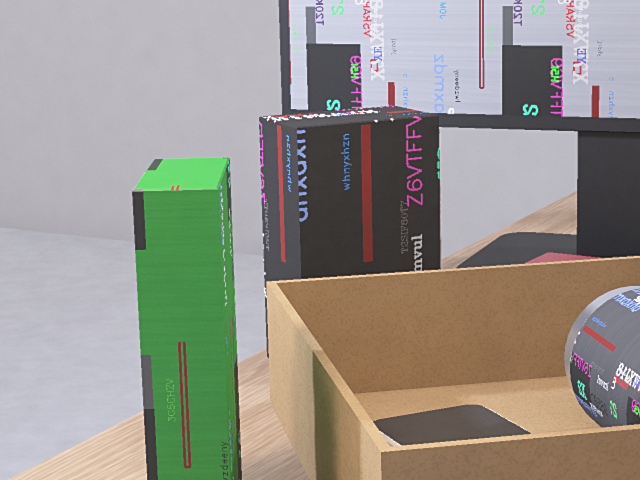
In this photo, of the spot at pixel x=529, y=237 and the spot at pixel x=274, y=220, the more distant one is the spot at pixel x=529, y=237.
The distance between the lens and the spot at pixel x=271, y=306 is eighty-seven centimetres.
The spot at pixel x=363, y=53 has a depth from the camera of one hundred twenty-five centimetres.
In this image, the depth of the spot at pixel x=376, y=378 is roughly ninety centimetres.
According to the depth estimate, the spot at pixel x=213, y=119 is four hundred thirty-six centimetres from the camera.
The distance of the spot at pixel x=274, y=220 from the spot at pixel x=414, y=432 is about twenty centimetres.
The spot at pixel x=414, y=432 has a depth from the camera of eighty-one centimetres.
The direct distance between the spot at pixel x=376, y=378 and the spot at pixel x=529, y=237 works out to forty-three centimetres.
